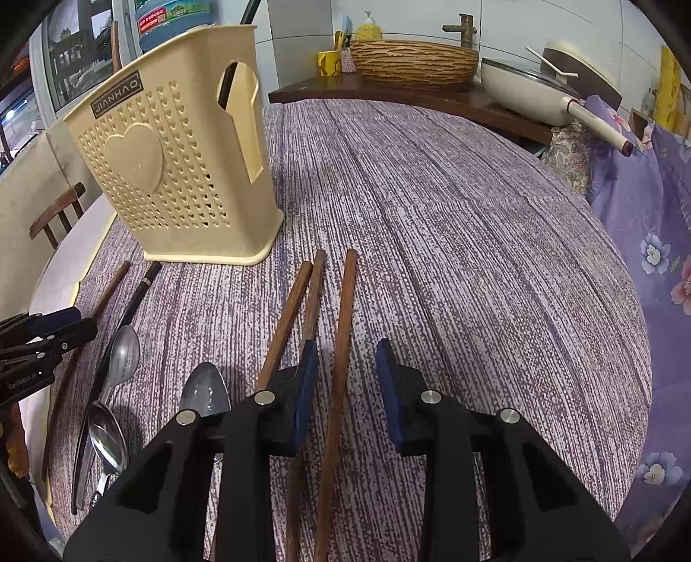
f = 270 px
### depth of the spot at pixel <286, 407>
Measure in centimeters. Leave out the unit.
7.3

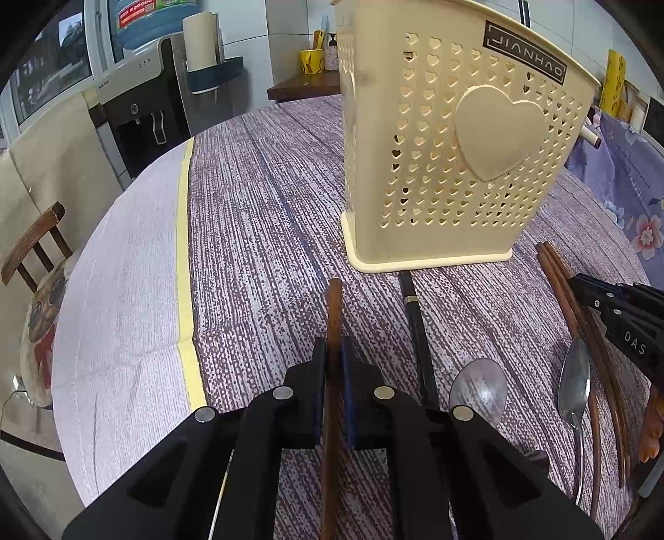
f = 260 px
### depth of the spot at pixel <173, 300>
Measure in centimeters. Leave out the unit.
14.6

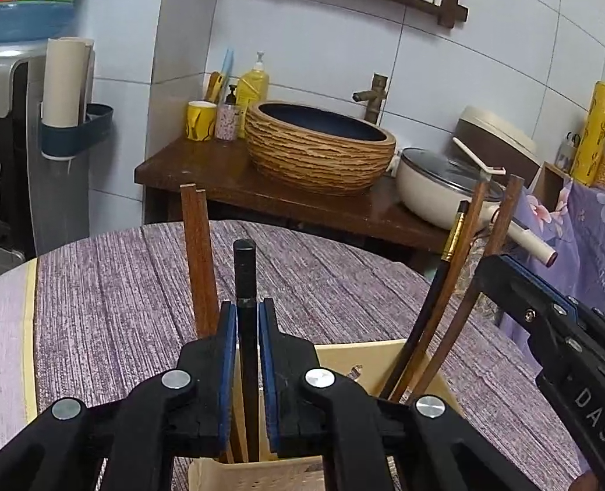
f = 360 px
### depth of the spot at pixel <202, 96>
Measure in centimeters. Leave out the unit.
103.9

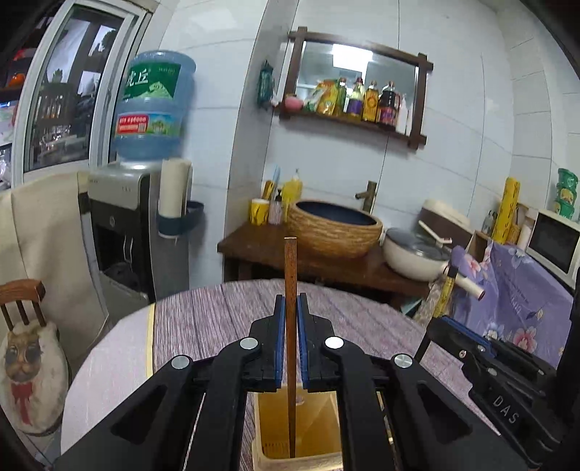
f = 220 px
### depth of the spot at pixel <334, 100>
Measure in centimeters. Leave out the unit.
84.5

